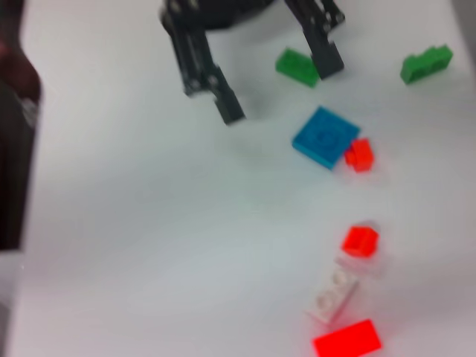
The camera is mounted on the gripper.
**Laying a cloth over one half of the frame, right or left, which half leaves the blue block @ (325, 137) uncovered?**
Left

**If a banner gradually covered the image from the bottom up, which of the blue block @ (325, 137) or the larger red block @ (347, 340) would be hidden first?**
The larger red block

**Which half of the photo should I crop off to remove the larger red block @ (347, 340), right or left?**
Right

